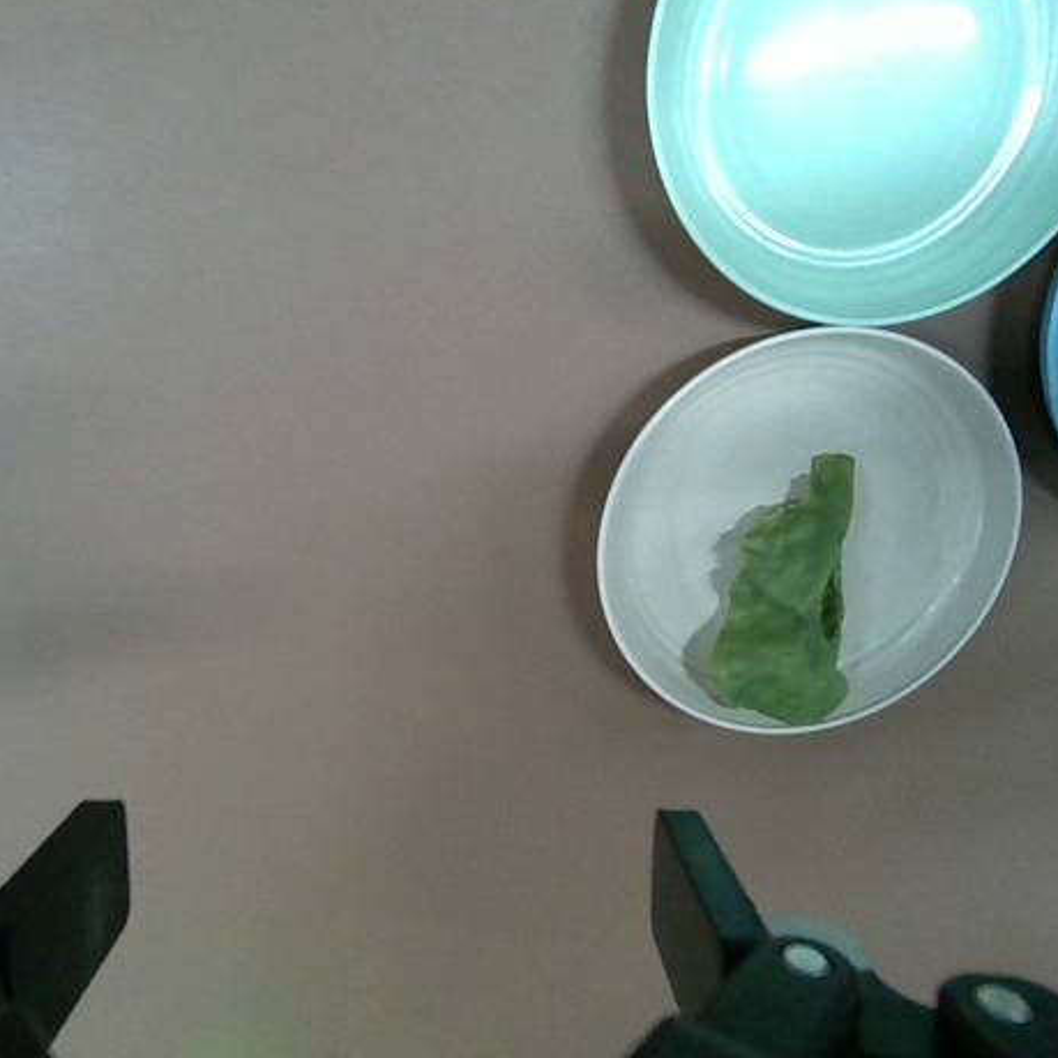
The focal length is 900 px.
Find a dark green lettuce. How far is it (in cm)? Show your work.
Position in the image: (782, 602)
Opposite edges: (730, 587), (840, 590)
Apparent size = √((840 − 730)² + (590 − 587)²) = 110 px
Real size ≈ 4.8 cm
Distance from the camera = focal length × real size ÷ apparent size = 900 × 4.8 ÷ 110 = 39.3 cm
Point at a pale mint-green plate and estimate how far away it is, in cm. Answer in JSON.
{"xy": [879, 114], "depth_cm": 36.6}
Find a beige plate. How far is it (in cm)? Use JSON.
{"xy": [925, 459], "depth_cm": 41.8}
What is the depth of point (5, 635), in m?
0.423
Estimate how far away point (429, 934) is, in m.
0.497
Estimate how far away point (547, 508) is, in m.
0.421
